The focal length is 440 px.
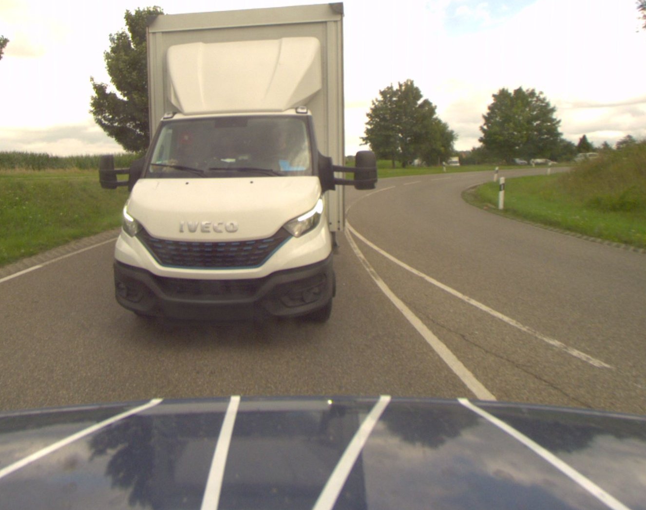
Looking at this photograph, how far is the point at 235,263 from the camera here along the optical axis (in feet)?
11.4

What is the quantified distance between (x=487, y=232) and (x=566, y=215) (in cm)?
506

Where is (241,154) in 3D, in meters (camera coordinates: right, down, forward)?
(-1.00, -1.18, 5.08)

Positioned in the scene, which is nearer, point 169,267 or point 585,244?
point 169,267

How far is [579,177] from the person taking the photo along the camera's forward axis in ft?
75.6

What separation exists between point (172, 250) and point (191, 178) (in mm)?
1057

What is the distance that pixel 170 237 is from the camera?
345 cm

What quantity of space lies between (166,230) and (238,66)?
2.54 m

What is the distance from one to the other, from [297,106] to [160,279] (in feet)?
8.69

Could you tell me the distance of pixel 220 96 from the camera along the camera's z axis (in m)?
4.99

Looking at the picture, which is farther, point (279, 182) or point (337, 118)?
point (337, 118)

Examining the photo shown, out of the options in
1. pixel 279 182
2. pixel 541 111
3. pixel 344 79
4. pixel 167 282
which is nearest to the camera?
pixel 167 282

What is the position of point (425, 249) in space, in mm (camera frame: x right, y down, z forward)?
(1868, -168, 9430)

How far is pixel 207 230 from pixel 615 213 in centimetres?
1569

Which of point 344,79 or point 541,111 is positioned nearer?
point 344,79

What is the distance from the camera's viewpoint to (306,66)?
5.20m

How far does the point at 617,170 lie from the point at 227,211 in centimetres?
2035

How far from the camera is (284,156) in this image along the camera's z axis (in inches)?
211

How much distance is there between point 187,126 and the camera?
4.53 m

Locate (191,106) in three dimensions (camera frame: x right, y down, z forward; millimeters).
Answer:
(-1512, -1657, 4663)

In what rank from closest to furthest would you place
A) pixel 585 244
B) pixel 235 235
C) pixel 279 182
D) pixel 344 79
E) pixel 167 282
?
pixel 167 282 → pixel 235 235 → pixel 279 182 → pixel 344 79 → pixel 585 244

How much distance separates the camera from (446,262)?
8.30m

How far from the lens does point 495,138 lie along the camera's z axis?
2560 inches
